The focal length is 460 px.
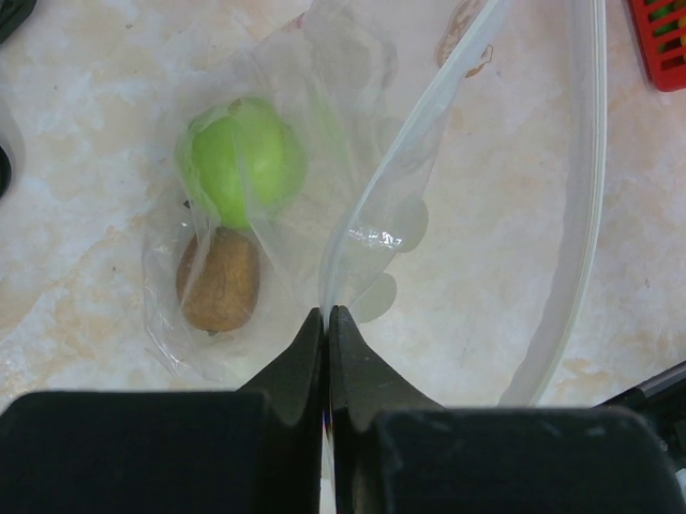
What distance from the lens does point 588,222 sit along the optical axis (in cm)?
41.1

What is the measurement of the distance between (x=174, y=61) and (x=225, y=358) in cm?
21.0

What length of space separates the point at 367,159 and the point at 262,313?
0.137 metres

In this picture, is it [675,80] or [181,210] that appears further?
[675,80]

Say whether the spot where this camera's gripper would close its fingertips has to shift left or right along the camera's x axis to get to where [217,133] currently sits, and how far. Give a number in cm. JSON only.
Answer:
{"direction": "left", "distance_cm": 6.5}

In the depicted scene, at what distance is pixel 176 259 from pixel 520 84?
1.029 ft

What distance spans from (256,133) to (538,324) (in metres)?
0.288

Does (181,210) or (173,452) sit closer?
(173,452)

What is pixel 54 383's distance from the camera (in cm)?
29.5

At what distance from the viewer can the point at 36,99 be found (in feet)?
0.959

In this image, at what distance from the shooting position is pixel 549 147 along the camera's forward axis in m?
0.402

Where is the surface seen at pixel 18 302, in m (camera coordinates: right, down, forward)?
(-0.209, 0.029, 0.289)

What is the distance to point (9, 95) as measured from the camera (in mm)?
288

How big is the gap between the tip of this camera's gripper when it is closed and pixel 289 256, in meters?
0.172

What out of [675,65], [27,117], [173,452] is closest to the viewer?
[173,452]

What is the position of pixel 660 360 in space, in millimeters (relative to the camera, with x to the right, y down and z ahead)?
(297, 97, 437)

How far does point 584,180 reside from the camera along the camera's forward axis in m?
0.411

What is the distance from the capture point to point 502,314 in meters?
0.389

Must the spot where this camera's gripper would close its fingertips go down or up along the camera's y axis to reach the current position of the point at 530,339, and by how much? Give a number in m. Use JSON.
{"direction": "down", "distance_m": 0.051}

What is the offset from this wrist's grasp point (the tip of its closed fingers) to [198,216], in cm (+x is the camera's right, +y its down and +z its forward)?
(-8.9, -4.5, 14.8)

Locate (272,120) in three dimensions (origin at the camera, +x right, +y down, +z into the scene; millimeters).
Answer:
(-41, -79, 266)

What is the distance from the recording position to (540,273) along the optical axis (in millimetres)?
400

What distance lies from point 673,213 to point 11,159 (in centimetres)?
54.6

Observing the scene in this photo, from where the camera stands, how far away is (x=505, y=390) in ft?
1.279

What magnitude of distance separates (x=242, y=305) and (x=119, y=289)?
8.5 cm

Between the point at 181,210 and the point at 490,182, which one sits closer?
the point at 181,210

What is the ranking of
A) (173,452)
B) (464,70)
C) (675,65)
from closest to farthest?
(173,452) < (464,70) < (675,65)
